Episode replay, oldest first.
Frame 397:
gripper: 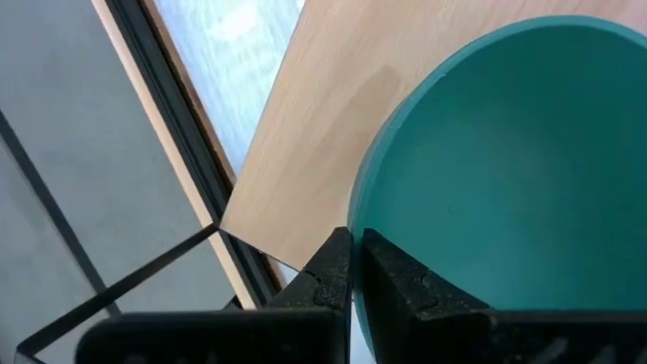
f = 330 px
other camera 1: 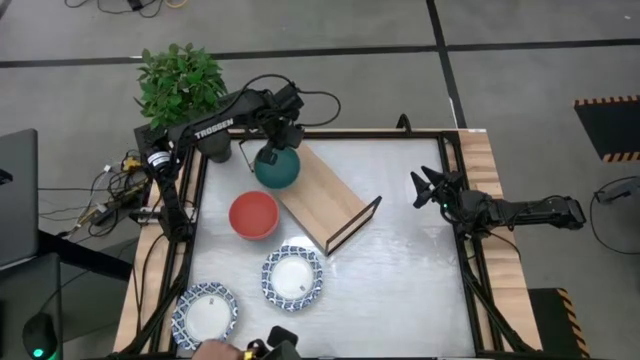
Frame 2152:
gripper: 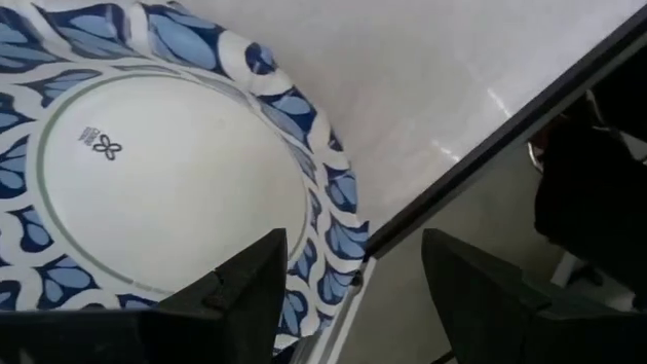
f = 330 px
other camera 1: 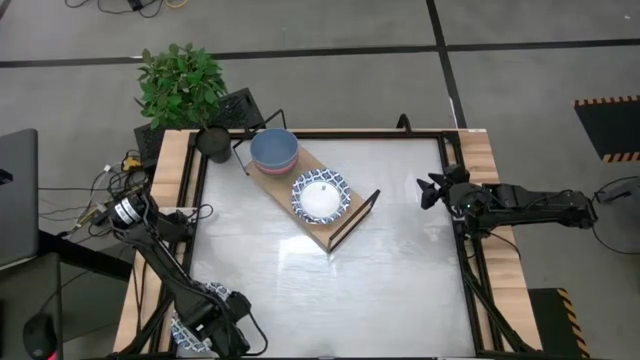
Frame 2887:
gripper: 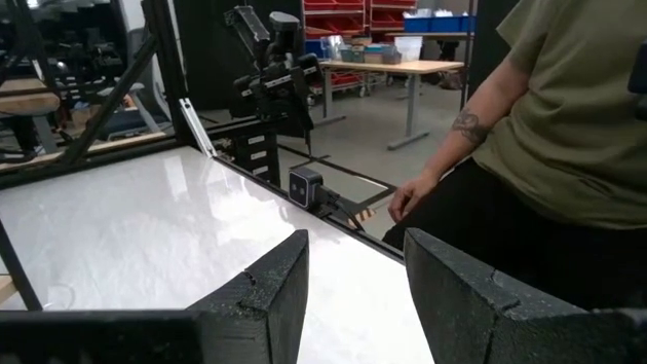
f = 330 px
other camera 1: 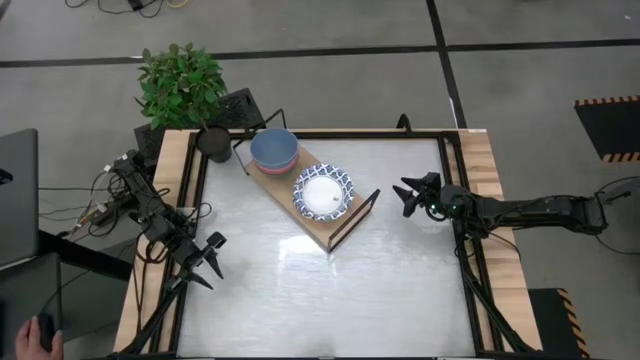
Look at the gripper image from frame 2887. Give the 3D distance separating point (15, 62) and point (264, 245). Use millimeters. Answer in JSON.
{"value_mm": 2030}

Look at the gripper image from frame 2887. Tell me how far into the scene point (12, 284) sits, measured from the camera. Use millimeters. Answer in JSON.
{"value_mm": 284}

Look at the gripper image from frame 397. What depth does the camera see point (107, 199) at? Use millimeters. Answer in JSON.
{"value_mm": 1439}

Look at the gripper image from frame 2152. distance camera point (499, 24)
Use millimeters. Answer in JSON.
{"value_mm": 149}

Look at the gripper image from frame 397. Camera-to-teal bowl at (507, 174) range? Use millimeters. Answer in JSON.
{"value_mm": 130}

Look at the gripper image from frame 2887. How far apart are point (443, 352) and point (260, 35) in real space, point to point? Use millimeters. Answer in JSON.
{"value_mm": 803}

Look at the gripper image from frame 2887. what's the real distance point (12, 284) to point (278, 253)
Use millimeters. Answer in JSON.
{"value_mm": 332}

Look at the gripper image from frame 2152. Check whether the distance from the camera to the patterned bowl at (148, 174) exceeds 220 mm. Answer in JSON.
{"value": false}

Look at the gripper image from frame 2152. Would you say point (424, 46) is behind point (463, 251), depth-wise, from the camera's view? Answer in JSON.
{"value": true}

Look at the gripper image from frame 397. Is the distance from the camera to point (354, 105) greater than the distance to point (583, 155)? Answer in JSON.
{"value": true}

